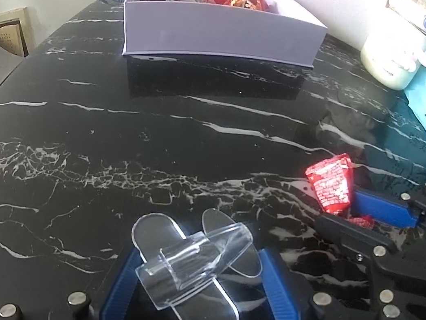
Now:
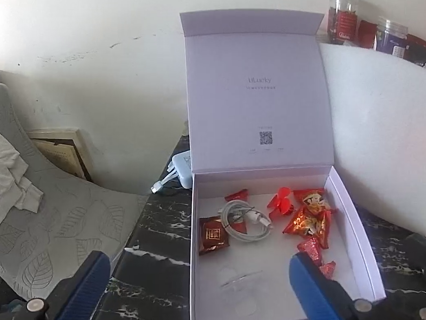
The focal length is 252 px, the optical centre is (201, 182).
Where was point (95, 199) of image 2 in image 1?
hidden
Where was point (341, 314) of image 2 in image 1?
on the gripper
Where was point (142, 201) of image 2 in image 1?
hidden
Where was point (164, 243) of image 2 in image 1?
[103, 14]
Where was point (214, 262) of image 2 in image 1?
hidden
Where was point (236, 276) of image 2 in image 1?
hidden
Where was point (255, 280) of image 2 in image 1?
hidden
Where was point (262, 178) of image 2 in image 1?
out of view
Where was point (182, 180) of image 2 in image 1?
out of view
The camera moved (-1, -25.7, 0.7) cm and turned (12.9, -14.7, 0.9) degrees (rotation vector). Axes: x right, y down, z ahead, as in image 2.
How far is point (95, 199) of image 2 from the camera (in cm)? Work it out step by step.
In image 1: hidden, so can't triangulate
Depth ≈ 80.7 cm
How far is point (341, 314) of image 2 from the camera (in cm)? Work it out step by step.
In image 1: it moves with the camera, so can't triangulate
Depth ≈ 6.4 cm
